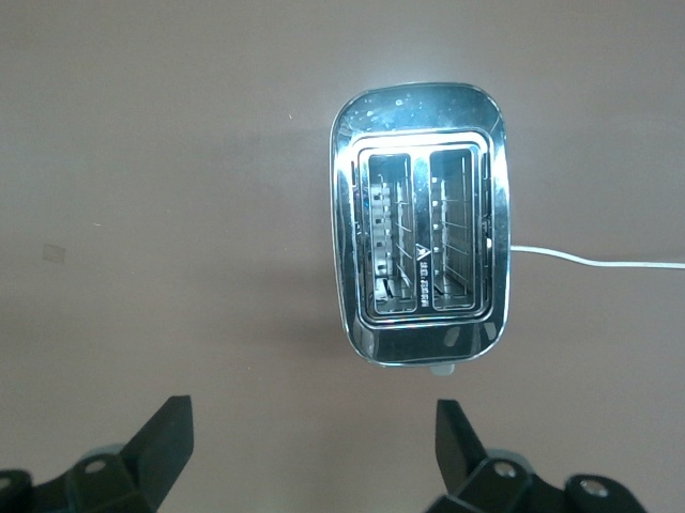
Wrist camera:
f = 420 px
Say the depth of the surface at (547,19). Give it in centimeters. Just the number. 50.3
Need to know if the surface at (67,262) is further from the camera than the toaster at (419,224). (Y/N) Y
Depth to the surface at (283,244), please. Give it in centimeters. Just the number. 54.6
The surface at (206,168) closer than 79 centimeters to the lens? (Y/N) Y
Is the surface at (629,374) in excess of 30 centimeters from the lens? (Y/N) Y
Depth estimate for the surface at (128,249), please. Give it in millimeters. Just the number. 549
